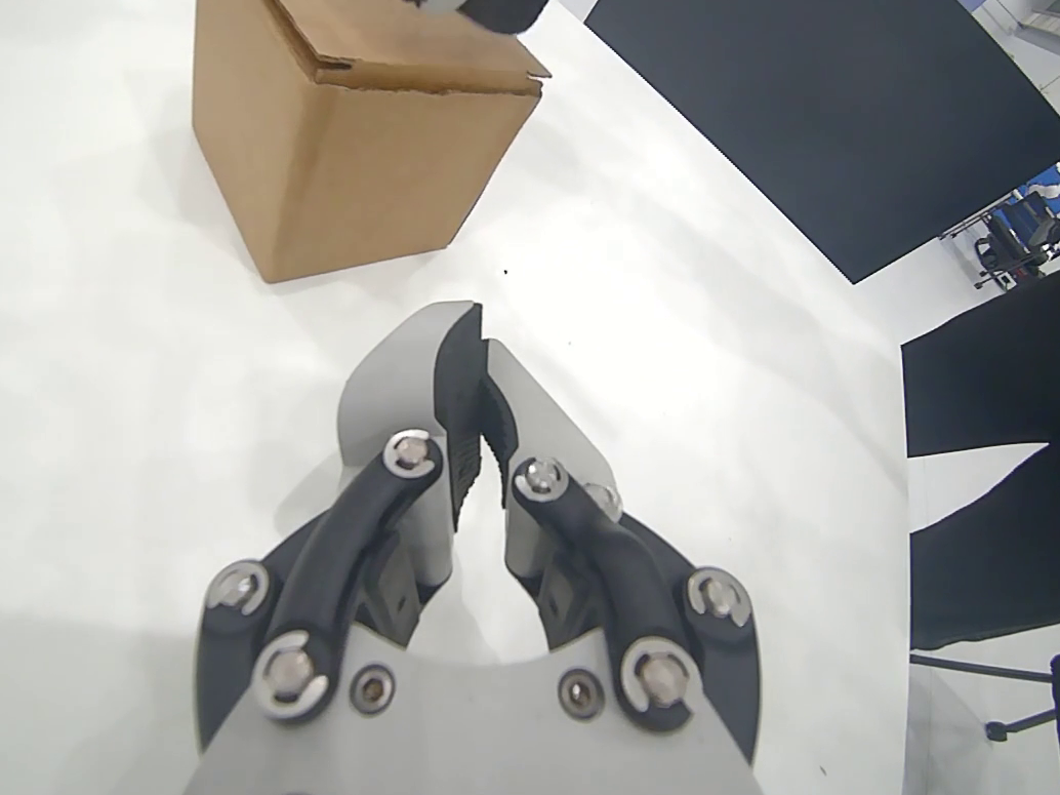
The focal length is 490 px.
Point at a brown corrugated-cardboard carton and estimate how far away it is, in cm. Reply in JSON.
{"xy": [353, 122], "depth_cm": 12.5}
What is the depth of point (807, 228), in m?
0.922
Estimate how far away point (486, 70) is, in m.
0.138
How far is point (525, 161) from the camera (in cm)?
28.5
